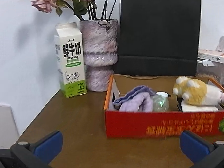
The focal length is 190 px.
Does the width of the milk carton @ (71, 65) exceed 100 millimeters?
No.

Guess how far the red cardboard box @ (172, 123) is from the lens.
Around 375 millimeters.

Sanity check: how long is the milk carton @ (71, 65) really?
Maybe 238 millimeters.

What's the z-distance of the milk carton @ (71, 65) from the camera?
That's 556 millimeters.

